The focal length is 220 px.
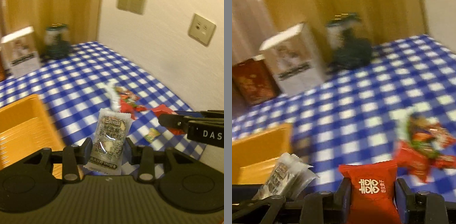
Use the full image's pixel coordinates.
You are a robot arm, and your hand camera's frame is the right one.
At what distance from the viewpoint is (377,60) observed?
672 mm

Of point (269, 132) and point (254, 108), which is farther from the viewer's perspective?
point (254, 108)

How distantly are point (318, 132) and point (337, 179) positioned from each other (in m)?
0.150

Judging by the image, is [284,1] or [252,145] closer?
[252,145]

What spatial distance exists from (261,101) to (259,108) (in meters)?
0.025

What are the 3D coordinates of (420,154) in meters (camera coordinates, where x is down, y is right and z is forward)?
(0.066, 0.118, 0.321)

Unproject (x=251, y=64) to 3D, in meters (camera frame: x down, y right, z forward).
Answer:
(-0.154, -0.295, 0.643)

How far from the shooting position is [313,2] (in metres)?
0.650

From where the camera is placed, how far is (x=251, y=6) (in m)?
1.371

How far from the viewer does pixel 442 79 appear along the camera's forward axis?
49.1cm

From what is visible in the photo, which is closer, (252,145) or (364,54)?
(252,145)

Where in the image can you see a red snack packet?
[372, 195]

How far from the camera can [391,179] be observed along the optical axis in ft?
0.397

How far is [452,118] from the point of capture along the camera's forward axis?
386 millimetres

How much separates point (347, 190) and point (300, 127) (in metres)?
0.445

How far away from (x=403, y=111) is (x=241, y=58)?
1.522m

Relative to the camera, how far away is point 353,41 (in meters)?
0.634

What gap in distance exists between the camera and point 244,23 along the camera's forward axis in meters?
1.427
